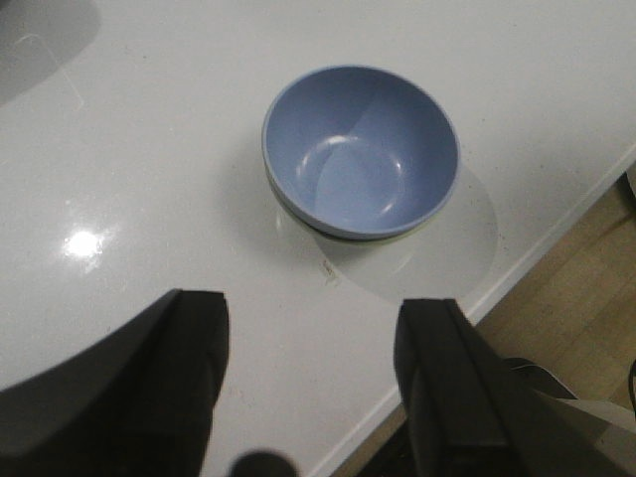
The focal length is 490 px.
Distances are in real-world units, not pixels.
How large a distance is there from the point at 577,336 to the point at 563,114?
0.892m

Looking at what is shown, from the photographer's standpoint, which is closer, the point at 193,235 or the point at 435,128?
the point at 435,128

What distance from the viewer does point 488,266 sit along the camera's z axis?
0.369m

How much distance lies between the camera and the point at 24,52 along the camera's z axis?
0.443 m

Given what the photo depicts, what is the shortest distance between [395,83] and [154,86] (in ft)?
0.699

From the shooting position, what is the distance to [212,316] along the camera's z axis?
0.103 m

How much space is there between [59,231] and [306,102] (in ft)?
0.702

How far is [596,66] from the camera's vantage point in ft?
1.437

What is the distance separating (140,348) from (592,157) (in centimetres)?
41.4

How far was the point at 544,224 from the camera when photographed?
0.382m

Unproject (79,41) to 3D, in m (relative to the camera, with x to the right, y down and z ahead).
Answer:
(-0.219, -0.160, 0.448)

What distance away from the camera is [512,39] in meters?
0.449

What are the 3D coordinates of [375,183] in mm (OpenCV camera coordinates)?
(44, -26, 382)

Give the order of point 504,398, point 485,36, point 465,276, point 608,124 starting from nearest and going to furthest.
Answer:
point 504,398 → point 465,276 → point 608,124 → point 485,36

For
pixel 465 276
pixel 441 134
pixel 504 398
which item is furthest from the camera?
pixel 465 276

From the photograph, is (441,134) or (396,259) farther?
(396,259)

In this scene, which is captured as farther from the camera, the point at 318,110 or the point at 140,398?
the point at 318,110

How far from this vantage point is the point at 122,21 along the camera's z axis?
0.456 metres

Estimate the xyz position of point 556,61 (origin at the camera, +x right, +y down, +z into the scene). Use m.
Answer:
(0.213, -0.139, 0.440)

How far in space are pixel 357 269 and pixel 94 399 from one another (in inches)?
11.93

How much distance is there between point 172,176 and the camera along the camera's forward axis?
39.6 centimetres

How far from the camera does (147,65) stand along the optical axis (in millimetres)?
438

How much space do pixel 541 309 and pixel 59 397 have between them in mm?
1237
